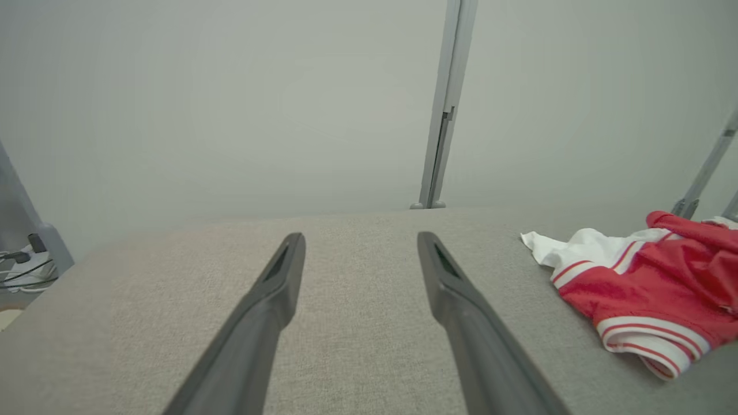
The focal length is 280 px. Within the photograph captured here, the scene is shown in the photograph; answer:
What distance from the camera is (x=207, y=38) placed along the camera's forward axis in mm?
543

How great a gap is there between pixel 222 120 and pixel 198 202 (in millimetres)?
221

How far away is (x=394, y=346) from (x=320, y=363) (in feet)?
0.213

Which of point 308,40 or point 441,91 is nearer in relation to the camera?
point 308,40

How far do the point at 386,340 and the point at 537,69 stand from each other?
2.555ft

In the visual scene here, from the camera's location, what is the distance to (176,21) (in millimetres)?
519

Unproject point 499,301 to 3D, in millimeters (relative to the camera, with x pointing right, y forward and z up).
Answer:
(140, 298, -85)

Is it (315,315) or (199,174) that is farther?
(199,174)

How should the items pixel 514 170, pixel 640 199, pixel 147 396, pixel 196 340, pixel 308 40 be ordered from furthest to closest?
pixel 640 199 > pixel 514 170 > pixel 308 40 > pixel 196 340 > pixel 147 396

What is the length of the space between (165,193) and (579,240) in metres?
0.843

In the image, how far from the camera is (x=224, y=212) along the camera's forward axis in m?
0.730

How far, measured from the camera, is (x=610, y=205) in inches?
22.53

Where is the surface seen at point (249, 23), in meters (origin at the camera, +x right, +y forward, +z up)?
(-0.234, 0.545, 0.393)

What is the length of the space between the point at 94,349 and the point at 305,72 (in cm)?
58.2

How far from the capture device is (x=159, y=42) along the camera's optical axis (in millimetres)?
530

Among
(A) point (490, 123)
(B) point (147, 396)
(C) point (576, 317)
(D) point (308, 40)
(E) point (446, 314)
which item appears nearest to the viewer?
(E) point (446, 314)

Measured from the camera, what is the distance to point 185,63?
0.556 m

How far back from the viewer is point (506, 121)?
2.471 feet

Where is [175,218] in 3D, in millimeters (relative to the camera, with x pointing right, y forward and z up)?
(-492, 711, 9)

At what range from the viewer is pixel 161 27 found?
51.9 centimetres

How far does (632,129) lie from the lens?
826 mm

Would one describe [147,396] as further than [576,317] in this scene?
No

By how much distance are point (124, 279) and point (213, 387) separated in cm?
37.7
